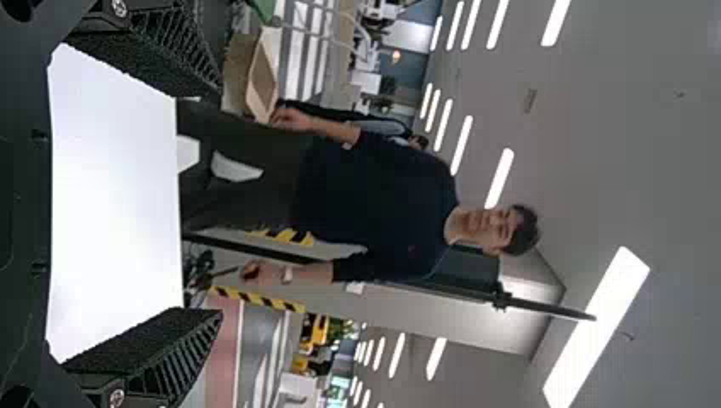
Input: What is the distance between the camera and the ceiling seen at column 647, row 153?
Output: The distance between the lens and the ceiling seen at column 647, row 153 is 2.2 m.
Input: What is the distance between the camera and the spot at column 677, row 41?
Output: The distance between the lens and the spot at column 677, row 41 is 2.2 m.
Input: What is the distance between the camera and the spot at column 604, row 43?
Output: The distance between the lens and the spot at column 604, row 43 is 2.9 m.
Input: What is the distance between the camera and the spot at column 211, row 242?
Output: The distance between the lens and the spot at column 211, row 242 is 1.9 m.
Input: What is the distance between the camera and the spot at column 597, row 80?
Output: The distance between the lens and the spot at column 597, row 80 is 2.9 m.
Input: What is the distance between the camera and the spot at column 492, row 113?
Output: The distance between the lens and the spot at column 492, row 113 is 5.4 m.
